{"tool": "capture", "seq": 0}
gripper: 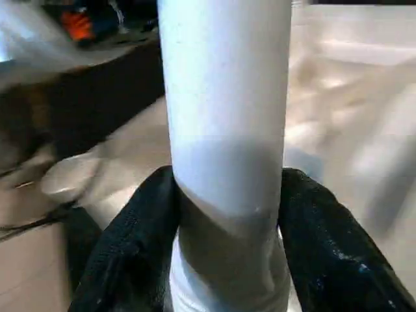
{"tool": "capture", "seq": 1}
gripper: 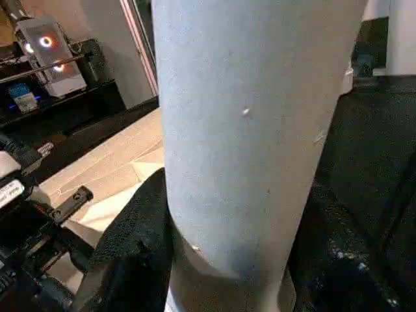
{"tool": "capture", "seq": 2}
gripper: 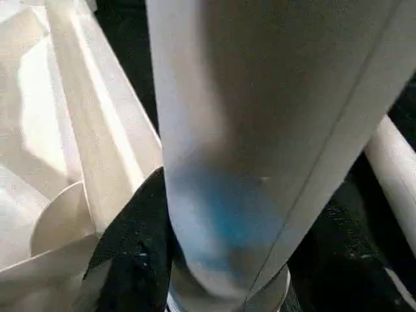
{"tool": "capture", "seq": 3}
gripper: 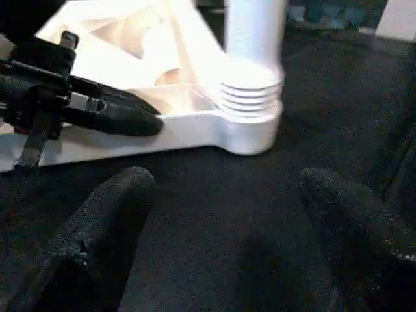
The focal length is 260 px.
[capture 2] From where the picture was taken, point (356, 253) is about 2.4 inches away.
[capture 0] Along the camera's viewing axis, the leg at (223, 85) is 2.8 inches out.
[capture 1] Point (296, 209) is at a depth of 2.7 inches.
